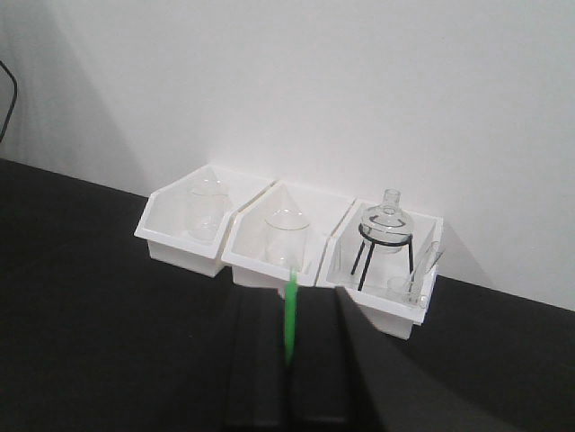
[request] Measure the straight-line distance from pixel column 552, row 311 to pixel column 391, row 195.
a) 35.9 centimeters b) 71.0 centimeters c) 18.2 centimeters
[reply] a) 35.9 centimeters
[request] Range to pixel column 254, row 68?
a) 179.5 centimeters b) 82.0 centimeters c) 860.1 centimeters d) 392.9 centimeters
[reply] b) 82.0 centimeters
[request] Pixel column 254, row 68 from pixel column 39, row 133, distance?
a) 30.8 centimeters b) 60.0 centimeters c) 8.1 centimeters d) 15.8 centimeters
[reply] b) 60.0 centimeters
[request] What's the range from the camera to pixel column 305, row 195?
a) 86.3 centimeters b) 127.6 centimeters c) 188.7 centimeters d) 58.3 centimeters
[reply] a) 86.3 centimeters
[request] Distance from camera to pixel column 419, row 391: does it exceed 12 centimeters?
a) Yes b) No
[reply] b) No
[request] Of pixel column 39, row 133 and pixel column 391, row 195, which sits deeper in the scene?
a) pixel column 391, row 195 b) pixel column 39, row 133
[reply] b) pixel column 39, row 133
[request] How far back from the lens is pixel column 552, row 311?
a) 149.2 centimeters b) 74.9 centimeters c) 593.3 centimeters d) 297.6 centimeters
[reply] b) 74.9 centimeters
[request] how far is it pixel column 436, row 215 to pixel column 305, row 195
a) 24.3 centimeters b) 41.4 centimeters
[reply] a) 24.3 centimeters
